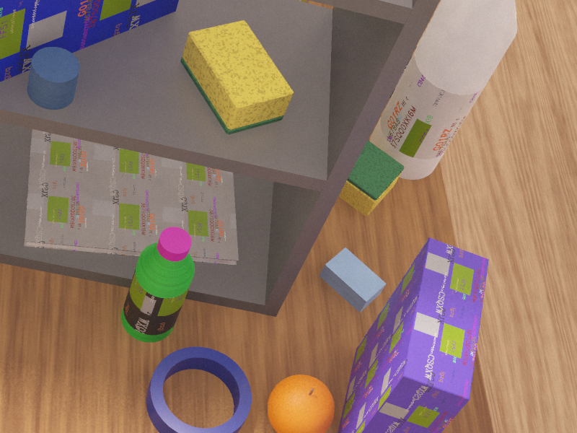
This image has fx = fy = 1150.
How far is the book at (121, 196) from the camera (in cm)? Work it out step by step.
Actual size ~ 22.1 cm
Endpoints: (28, 188), (235, 206)
Size in pixels = sqrt((235 - 28)**2 + (206 - 188)**2) = 208 px
Distance = focal length * actual size / size in pixels = 1150 * 22.1 / 208 = 122.2 cm
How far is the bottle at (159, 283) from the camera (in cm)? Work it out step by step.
Actual size ~ 5.3 cm
Endpoints: (133, 275), (186, 293)
Size in pixels = sqrt((186 - 133)**2 + (293 - 275)**2) = 56 px
Distance = focal length * actual size / size in pixels = 1150 * 5.3 / 56 = 108.8 cm
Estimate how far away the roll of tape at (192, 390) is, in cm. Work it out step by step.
Actual size ~ 10.2 cm
Endpoints: (147, 390), (250, 390)
Size in pixels = 250 - 147 = 103 px
Distance = focal length * actual size / size in pixels = 1150 * 10.2 / 103 = 113.9 cm
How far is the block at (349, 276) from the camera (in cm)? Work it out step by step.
Actual size ~ 6.4 cm
Endpoints: (330, 259), (374, 299)
Size in pixels = sqrt((374 - 330)**2 + (299 - 259)**2) = 59 px
Distance = focal length * actual size / size in pixels = 1150 * 6.4 / 59 = 124.7 cm
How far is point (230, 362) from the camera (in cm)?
114.1
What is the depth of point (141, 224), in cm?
120.6
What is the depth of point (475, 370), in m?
1.249
